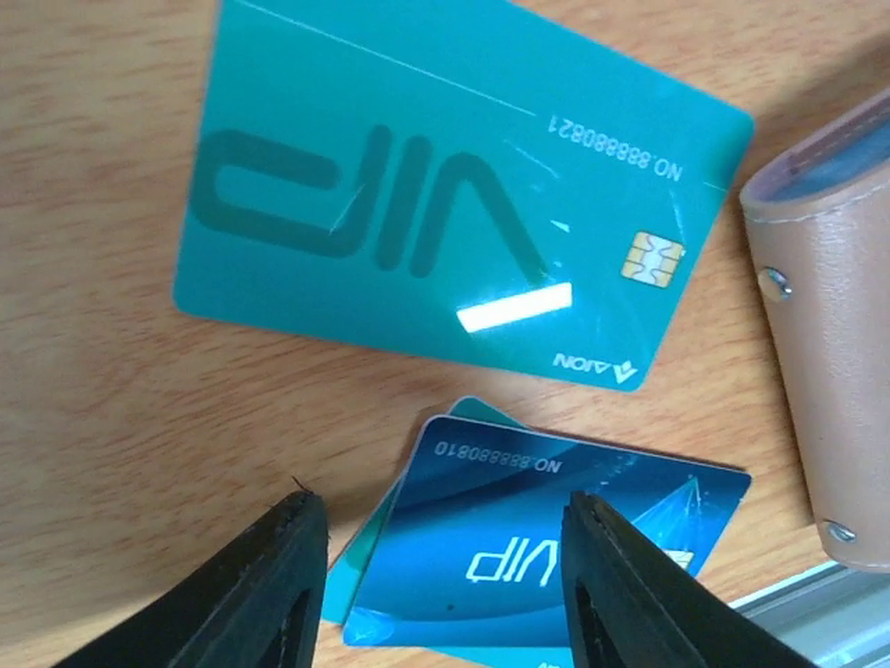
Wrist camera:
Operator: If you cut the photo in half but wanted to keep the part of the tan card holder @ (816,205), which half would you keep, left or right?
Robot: right
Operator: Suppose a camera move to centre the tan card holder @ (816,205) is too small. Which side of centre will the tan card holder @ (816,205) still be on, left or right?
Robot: right
